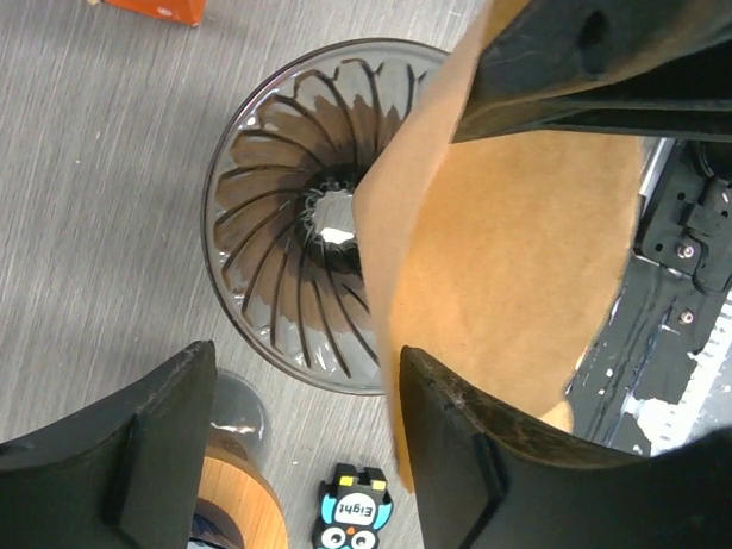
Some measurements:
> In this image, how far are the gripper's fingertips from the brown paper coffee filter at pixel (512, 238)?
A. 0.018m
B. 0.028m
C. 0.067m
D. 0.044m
C
